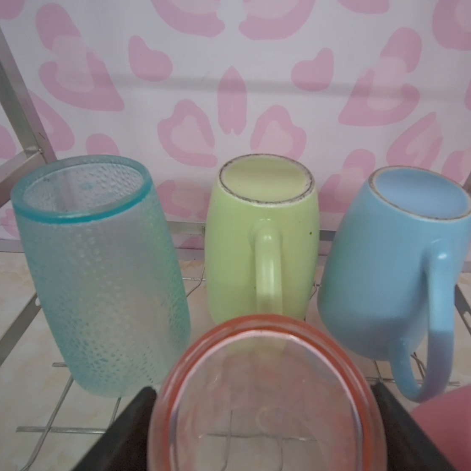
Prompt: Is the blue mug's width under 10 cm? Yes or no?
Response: Yes.

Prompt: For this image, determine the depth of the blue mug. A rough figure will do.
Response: 15 cm.

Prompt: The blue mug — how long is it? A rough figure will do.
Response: 12 cm.

